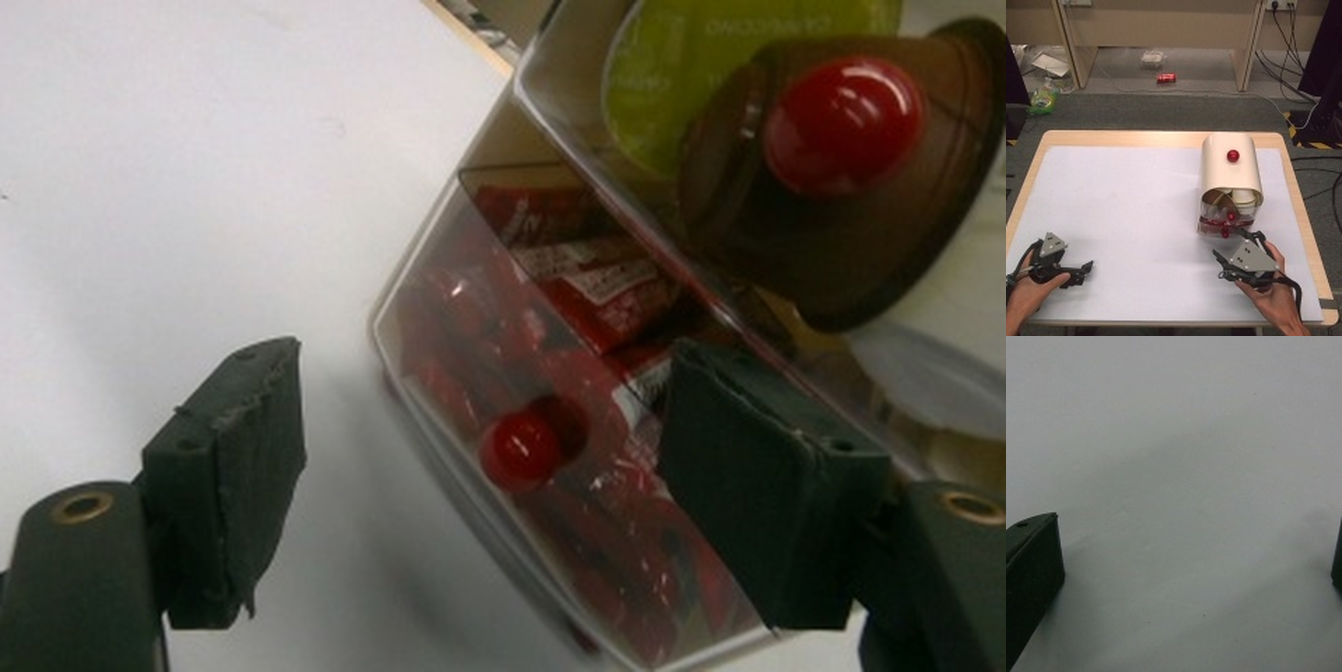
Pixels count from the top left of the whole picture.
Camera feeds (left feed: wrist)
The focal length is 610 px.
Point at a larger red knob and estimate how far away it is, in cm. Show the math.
Location: (845, 124)
Edge pixels: (796, 80), (889, 173)
Size in the image = sqrt((889 - 796)^2 + (173 - 80)^2) = 132 px
Actual size: about 1.7 cm
Depth = focal length * actual size / size in the image = 610 * 1.7 / 132 = 7.9 cm
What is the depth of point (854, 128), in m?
0.07
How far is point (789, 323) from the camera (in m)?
0.11
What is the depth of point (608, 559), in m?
0.14
